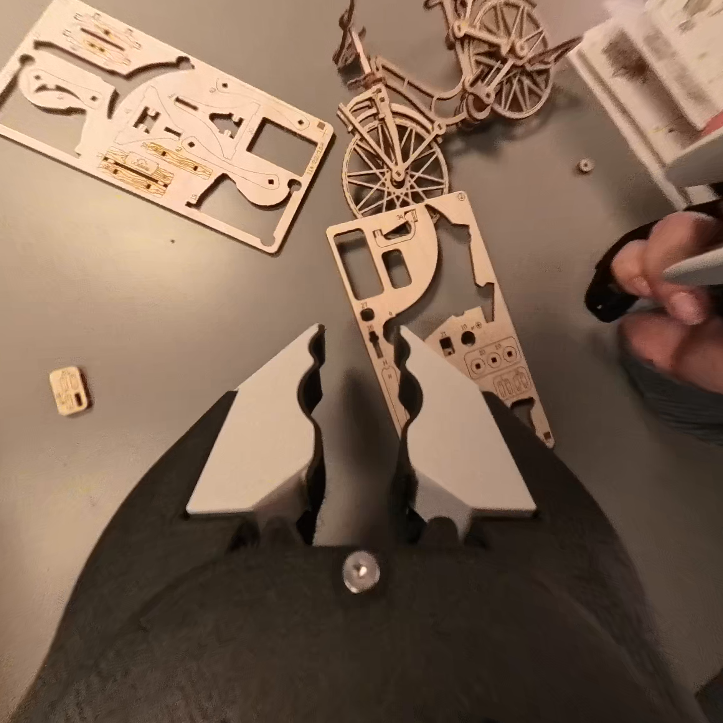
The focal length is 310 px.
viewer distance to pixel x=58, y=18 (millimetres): 174
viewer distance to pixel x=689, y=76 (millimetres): 222
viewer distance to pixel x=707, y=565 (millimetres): 197
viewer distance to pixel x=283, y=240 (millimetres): 181
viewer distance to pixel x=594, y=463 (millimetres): 194
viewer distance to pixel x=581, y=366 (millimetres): 200
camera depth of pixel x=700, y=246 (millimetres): 127
